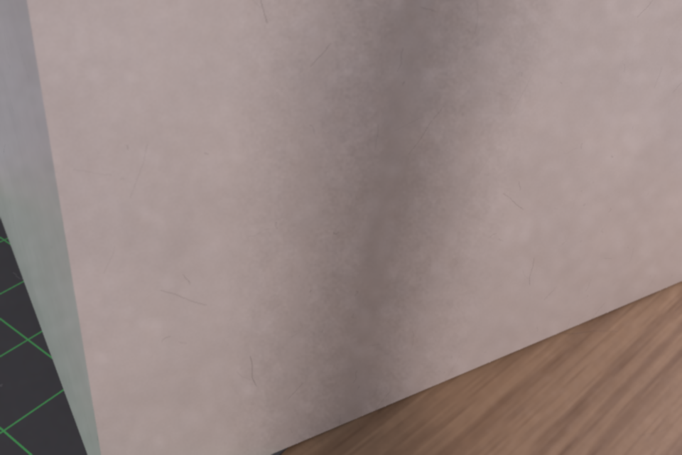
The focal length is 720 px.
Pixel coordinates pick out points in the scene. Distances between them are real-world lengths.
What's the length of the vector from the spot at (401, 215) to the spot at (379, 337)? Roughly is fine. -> 6 cm.
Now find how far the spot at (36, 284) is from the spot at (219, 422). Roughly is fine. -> 11 cm.
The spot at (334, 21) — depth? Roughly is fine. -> 21 cm.
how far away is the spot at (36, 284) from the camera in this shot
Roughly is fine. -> 33 cm.
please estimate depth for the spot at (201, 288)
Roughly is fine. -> 24 cm.
